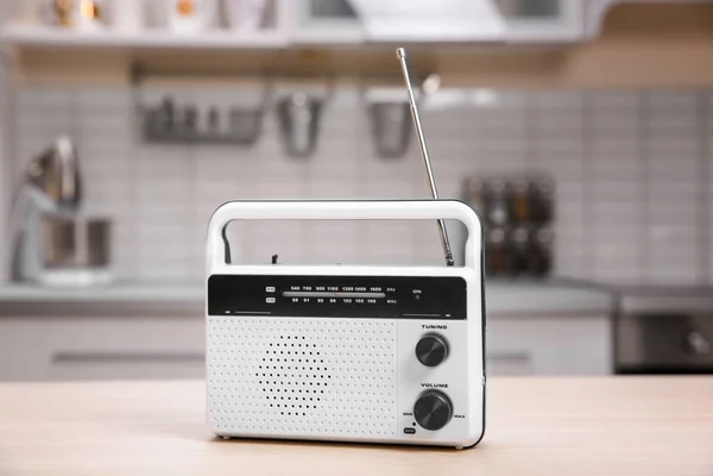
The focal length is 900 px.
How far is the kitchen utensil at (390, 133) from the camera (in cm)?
285.9
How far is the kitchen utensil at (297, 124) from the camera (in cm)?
284.6
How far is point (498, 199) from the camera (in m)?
2.74
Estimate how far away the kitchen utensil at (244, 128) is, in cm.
285.0
